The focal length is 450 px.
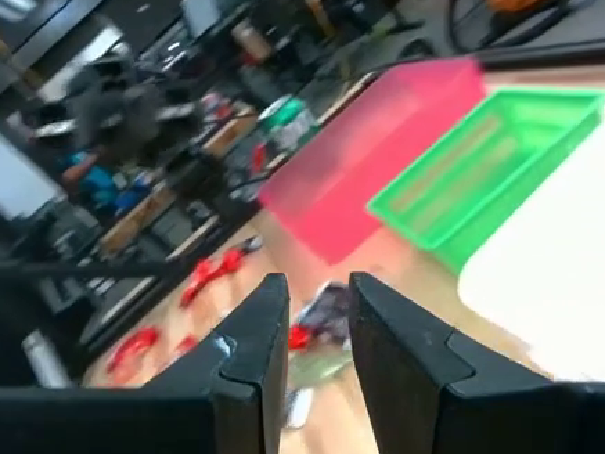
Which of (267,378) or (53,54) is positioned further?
(53,54)

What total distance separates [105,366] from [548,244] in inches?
26.56

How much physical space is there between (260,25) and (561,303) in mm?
3789

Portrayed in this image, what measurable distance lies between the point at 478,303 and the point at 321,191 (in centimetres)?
43.1

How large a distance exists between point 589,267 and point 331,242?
0.854 ft

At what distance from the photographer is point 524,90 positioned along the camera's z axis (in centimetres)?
35.6

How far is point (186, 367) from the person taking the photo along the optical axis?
6.2cm

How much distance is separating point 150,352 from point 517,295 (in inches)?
21.19

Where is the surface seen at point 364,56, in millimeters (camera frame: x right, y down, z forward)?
(556, -1536, 4042)

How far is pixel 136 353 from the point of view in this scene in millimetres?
623

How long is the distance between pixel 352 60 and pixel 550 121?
387.6 cm

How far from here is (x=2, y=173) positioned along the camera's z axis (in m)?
2.89

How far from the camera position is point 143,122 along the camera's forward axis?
1.628 ft

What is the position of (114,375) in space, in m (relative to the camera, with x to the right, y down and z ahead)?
(-0.260, 0.205, 0.614)

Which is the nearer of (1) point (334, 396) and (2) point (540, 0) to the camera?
(1) point (334, 396)

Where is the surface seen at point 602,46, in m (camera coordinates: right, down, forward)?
(0.265, -0.159, 0.401)

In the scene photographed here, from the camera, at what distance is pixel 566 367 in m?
0.15

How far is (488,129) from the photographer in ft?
1.27

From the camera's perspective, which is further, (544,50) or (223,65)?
(223,65)

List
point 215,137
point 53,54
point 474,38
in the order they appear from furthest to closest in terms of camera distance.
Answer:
point 53,54
point 474,38
point 215,137

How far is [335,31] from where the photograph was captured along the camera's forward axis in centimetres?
385.4

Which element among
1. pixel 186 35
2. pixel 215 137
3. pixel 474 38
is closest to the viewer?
pixel 215 137

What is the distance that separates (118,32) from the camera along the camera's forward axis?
3.89 metres
